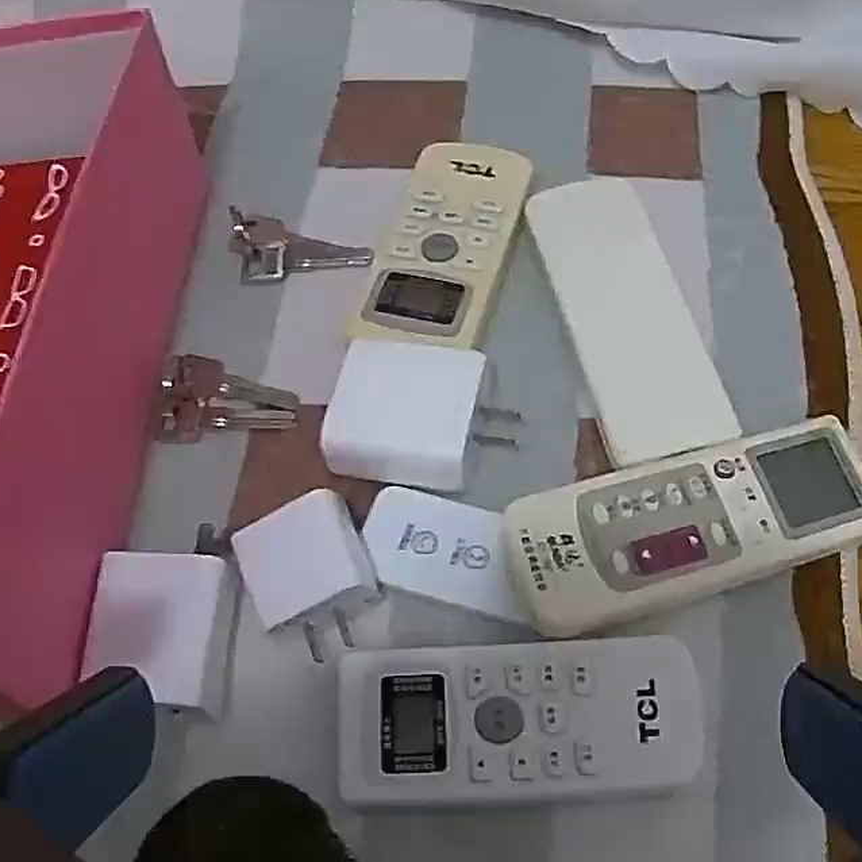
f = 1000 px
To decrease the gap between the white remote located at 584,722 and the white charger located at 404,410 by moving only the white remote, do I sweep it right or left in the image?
left
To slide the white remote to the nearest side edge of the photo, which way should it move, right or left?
right
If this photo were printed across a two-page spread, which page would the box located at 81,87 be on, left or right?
left
